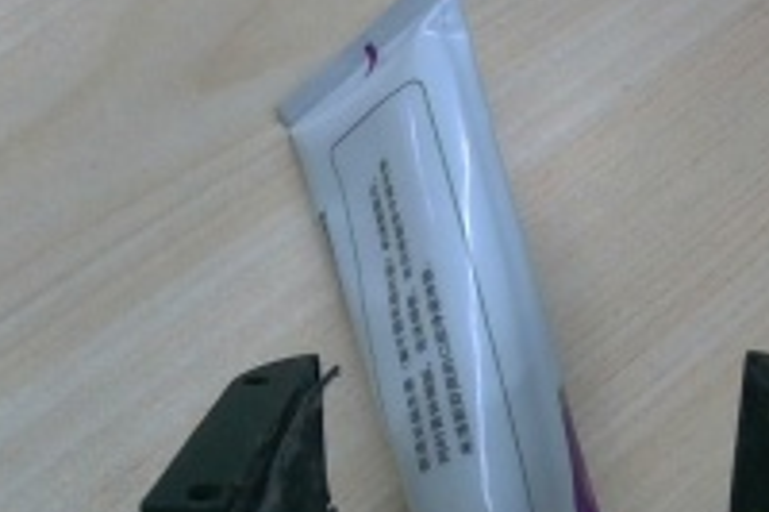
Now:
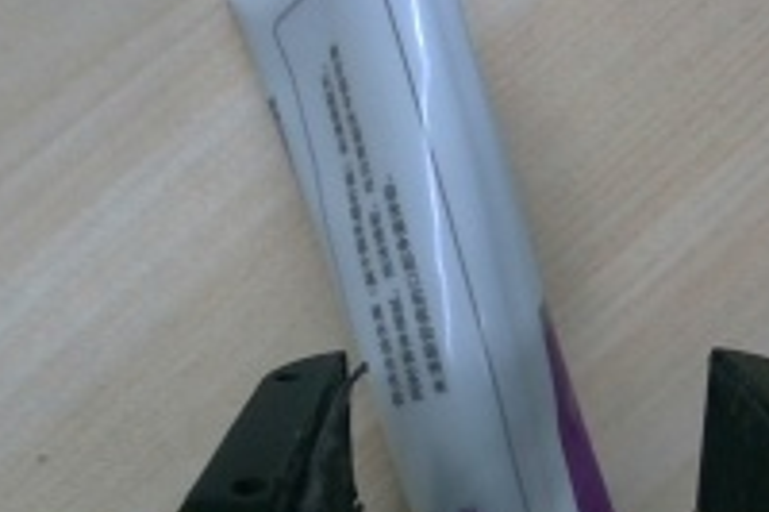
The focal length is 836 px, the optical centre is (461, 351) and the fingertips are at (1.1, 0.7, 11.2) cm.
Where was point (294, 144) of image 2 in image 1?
[339, 249]
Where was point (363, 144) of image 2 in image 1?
[404, 238]
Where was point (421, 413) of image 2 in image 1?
[446, 475]
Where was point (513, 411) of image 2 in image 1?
[532, 468]
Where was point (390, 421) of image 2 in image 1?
[414, 488]
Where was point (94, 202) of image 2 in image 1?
[152, 296]
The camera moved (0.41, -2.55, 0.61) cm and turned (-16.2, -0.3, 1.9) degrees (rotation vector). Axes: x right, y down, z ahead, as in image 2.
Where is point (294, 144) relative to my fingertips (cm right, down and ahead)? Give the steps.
In image 1: (339, 249)
Lens distortion: small
Without the rotation = (339, 249) rotated by (16.2, 0.3, -1.9) degrees = (326, -2)
Parallax in y = -2 - 144 = -146 px
Pixels from centre = -2 - 351 = -353 px
Depth = (focal length * move down - pixels from centre * move ahead) / parallax = (836 * (-2.55) - (-353) * 0.61) / (-146) = (-2131.8 - (-215.33)) / (-146) = -1916.47 / (-146) = 13.1 cm
Right of the camera = (x - centre x) * depth / focal length = (294 - 461) * 13.1 / 836 = -2.6 cm
Down from the camera = (y - centre y) * depth / focal length = (144 - 351) * 13.1 / 836 = -3.2 cm
Offset = (right, down, depth) - fingertips = (-2.6, -3.2, 13.1) - (1.1, 0.7, 11.2) = (-3.7, -3.9, 1.9) cm
Would the fingertips close on that exact spot? no
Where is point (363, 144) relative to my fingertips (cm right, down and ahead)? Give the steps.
In image 1: (404, 238)
Lens distortion: small
Without the rotation = (404, 238) rotated by (16.2, 0.3, -1.9) degrees = (396, -17)
Parallax in y = -17 - 144 = -161 px
Pixels from centre = -17 - 351 = -368 px
Depth = (focal length * move down - pixels from centre * move ahead) / parallax = (836 * (-2.55) - (-368) * 0.61) / (-161) = (-2131.8 - (-224.48)) / (-161) = -1907.32 / (-161) = 11.8 cm
Right of the camera = (x - centre x) * depth / focal length = (363 - 461) * 11.8 / 836 = -1.4 cm
Down from the camera = (y - centre y) * depth / focal length = (144 - 351) * 11.8 / 836 = -2.9 cm
Offset = (right, down, depth) - fingertips = (-1.4, -2.9, 11.8) - (1.1, 0.7, 11.2) = (-2.5, -3.6, 0.6) cm
Would the fingertips close on that exact spot? no
